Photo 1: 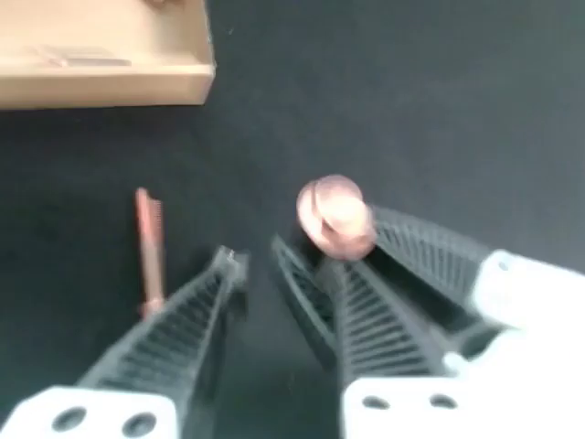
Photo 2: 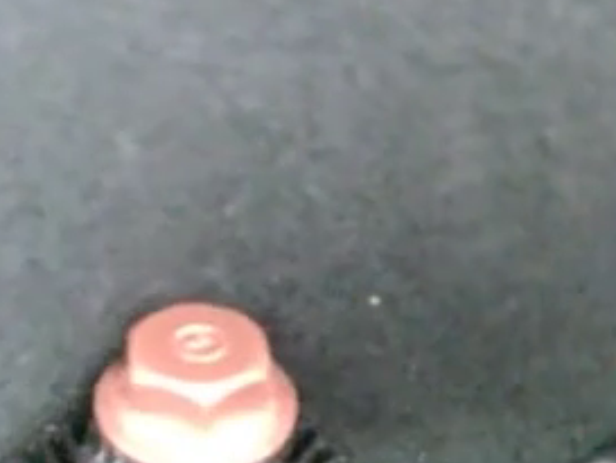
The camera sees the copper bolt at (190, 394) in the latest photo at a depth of 11.3 centimeters.
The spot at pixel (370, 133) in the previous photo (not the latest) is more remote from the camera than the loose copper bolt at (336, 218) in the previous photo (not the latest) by 14.8 centimeters.
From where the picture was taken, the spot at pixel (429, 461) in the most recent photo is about 15.0 centimeters away.
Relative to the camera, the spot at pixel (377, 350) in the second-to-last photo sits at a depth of 8.8 centimeters.
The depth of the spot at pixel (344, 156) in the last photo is 12.9 centimeters.
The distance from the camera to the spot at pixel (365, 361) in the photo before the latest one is 8.6 centimeters.
